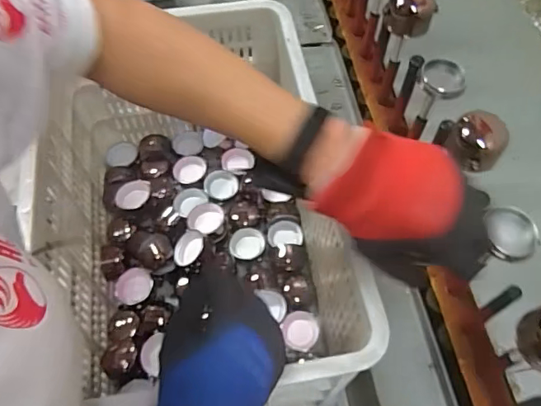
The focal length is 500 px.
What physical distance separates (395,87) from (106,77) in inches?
19.49

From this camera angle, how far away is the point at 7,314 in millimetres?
250

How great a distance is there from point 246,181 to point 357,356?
17.24 inches

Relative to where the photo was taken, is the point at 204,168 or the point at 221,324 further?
the point at 204,168

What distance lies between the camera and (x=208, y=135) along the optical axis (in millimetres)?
889

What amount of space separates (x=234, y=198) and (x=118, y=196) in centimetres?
18.5

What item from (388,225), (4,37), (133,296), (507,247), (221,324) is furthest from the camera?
(133,296)

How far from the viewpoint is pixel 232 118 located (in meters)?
0.387

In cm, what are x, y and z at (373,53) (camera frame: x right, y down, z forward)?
(16.3, -23.7, 77.7)

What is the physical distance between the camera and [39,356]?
0.835 ft

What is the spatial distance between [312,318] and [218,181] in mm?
276

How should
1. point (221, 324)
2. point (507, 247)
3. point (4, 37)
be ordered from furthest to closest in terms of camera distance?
point (507, 247), point (221, 324), point (4, 37)

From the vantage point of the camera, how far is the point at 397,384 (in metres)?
0.588

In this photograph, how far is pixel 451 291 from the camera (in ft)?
1.952

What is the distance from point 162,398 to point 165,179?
51.9 cm

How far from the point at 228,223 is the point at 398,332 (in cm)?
33.1

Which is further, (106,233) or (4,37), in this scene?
(106,233)

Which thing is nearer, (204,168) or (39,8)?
(39,8)

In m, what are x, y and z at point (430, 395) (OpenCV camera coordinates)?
(0.186, 0.224, 0.572)

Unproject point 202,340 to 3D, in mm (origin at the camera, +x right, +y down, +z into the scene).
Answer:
(-54, 109, 399)

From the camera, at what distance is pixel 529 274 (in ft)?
2.118

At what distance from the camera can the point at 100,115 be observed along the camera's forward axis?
32.72 inches

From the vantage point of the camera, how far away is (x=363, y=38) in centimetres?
79.5
